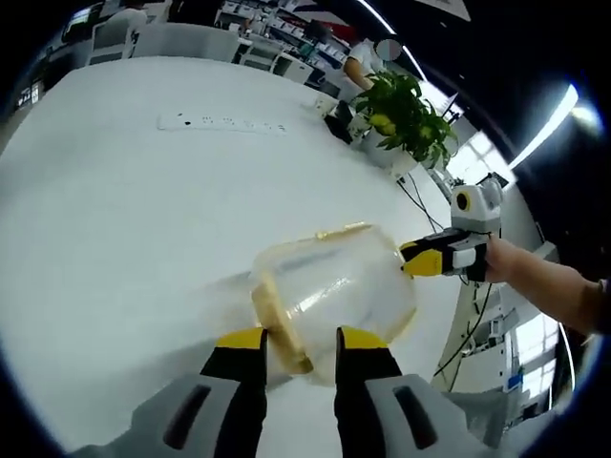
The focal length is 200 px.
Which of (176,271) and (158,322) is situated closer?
(158,322)

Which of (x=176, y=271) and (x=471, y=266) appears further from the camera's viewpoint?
(x=471, y=266)

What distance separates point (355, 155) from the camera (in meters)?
0.552

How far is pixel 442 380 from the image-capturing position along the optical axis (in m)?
1.381

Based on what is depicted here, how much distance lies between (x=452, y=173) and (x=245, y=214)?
555.0 centimetres

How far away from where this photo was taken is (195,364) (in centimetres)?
12.3

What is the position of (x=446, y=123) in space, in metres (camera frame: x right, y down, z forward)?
(0.452, -0.352, 0.436)

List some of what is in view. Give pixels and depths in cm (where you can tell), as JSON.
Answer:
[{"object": "broad white round table", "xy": [115, 219]}, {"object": "yellow latch", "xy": [280, 329], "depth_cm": 10.8}, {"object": "leafy green potted plant", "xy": [399, 107], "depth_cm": 45.3}, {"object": "long white power strip", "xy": [221, 124], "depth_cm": 30.2}]

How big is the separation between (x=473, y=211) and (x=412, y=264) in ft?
0.403

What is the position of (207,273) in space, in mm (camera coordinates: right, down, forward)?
(-88, 35, 172)

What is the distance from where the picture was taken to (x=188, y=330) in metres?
0.136

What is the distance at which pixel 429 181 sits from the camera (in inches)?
47.28

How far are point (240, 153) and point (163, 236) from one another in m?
0.181

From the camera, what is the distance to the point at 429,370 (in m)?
0.253

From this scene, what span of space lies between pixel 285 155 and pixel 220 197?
0.176 metres

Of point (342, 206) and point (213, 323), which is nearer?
point (213, 323)

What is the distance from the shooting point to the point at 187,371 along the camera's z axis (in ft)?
0.378

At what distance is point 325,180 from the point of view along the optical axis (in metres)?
0.369
